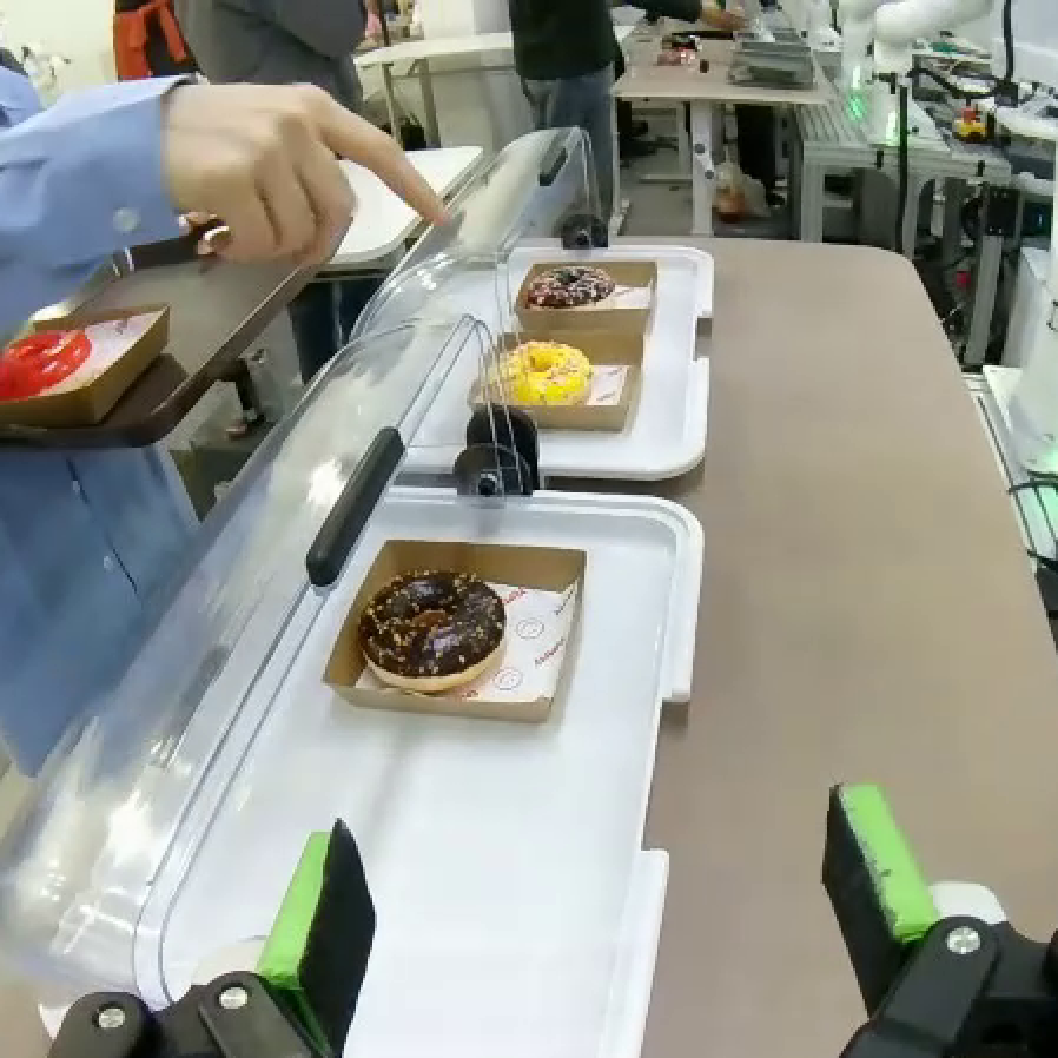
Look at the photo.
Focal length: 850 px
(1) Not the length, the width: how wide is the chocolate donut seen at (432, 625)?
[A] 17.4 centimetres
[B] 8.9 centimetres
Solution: B
